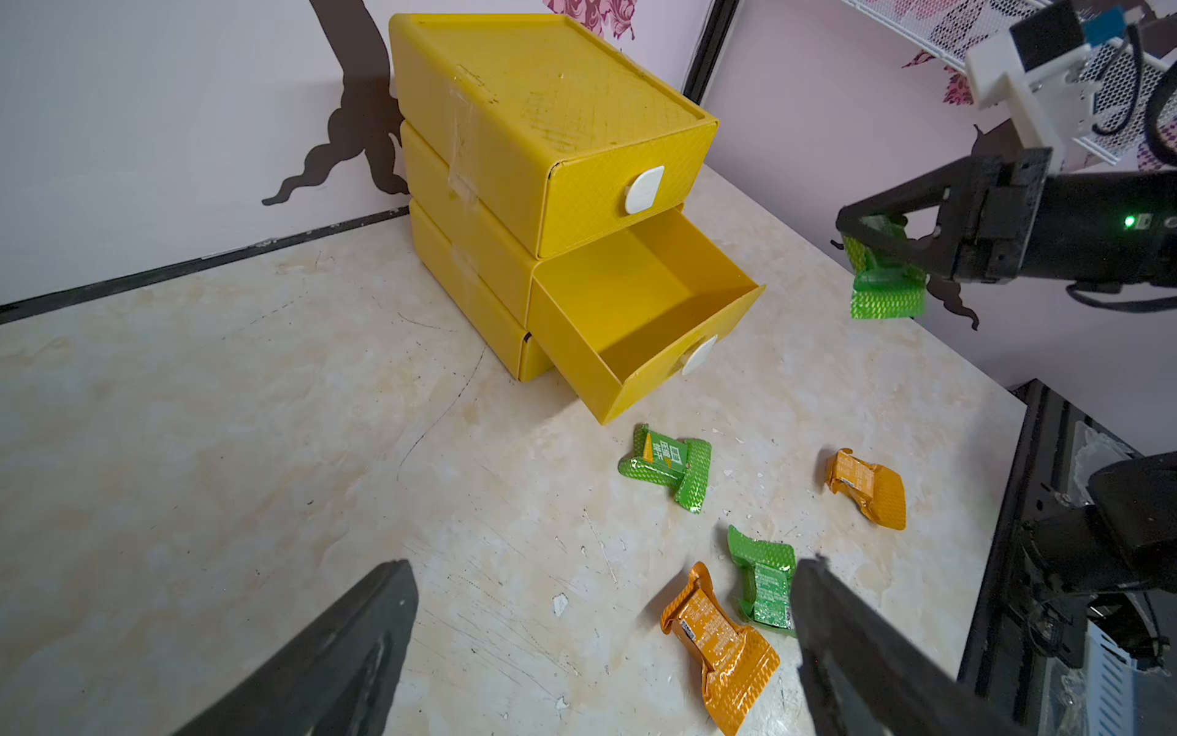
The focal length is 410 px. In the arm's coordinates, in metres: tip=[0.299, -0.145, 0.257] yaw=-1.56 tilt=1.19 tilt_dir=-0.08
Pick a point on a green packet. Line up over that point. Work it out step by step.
Green packet: at (672, 463)
Going straight down, the gripper lands at: (521, 678)
Gap right in the picture ≈ 0.122 m
Gap up in the picture ≈ 0.149 m
Picture right, in the arm's axes = (cos(yaw), sin(yaw)) = (cos(-1.56), sin(-1.56)) = (0.011, -1.000)
Picture up, in the arm's axes = (-sin(yaw), cos(yaw)) = (1.000, 0.011)
Move = gap right × picture right + gap up × picture up = 0.122 × (0.011, -1.000) + 0.149 × (1.000, 0.011) = (0.150, -0.120) m
New position = tip + move = (0.299, -0.145) + (0.150, -0.120) = (0.449, -0.265) m
Distance to move = √(0.150² + (-0.120)²) = 0.192 m
Lined up before the move (within 0.02 m)? 0.192 ≥ 0.02, so no
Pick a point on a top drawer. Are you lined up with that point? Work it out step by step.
Top drawer: at (545, 118)
Going straight down, the gripper lands at: (521, 678)
Gap right in the picture ≈ -0.027 m (measured parallel to the ground, though from here the point appears right of the landing spot)
Gap up in the picture ≈ 0.271 m
Picture right, in the arm's axes = (cos(yaw), sin(yaw)) = (cos(-1.56), sin(-1.56)) = (0.011, -1.000)
Picture up, in the arm's axes = (-sin(yaw), cos(yaw)) = (1.000, 0.011)
Move = gap right × picture right + gap up × picture up = -0.027 × (0.011, -1.000) + 0.271 × (1.000, 0.011) = (0.271, 0.030) m
New position = tip + move = (0.299, -0.145) + (0.271, 0.030) = (0.570, -0.115) m
Distance to move = √(0.271² + 0.030²) = 0.273 m
Lined up (within 0.02 m)? 0.273 ≥ 0.02, so no
